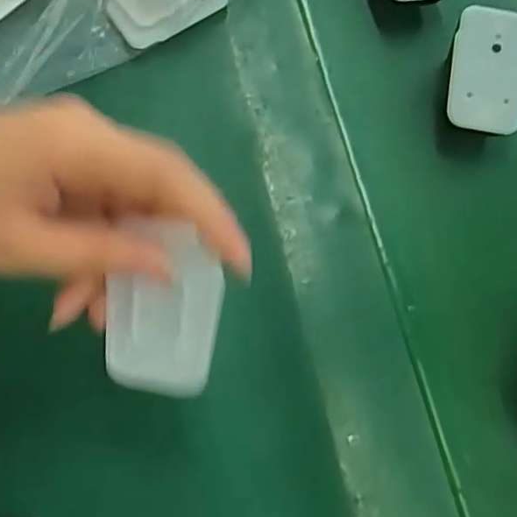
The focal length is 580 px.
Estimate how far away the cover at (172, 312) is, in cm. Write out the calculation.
Edge pixels: (164, 219), (164, 396)
True size ≈ 6.9 cm
Apparent size = 396 − 219 = 177 px
Depth = focal length × true size / apparent size = 580 × 6.9 / 177 = 22.6 cm
